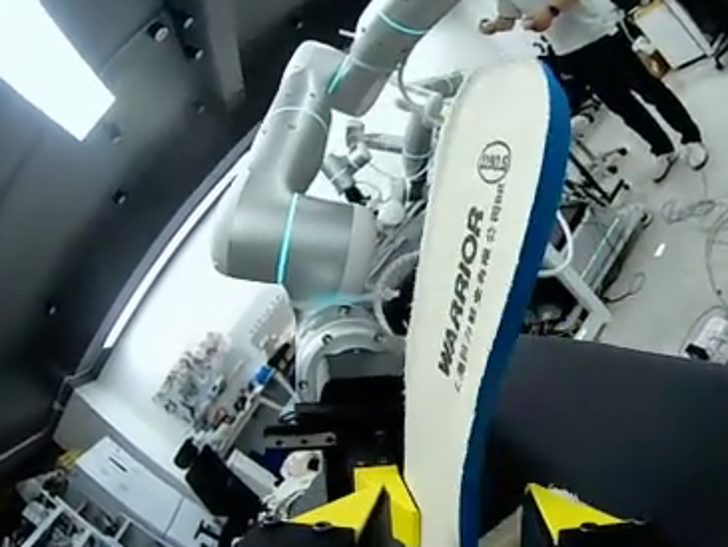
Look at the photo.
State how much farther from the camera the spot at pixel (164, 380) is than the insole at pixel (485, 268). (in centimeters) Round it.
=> Approximately 424 centimeters.
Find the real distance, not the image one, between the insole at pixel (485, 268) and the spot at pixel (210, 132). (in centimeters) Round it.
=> Approximately 499 centimeters.
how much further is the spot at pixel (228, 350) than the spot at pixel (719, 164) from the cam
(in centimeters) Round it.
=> Approximately 300 centimeters.
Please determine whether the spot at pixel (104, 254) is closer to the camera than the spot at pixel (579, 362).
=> No.
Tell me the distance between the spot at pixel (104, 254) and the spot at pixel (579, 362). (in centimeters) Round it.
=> Approximately 491 centimeters.
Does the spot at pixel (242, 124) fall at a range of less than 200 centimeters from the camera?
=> No.
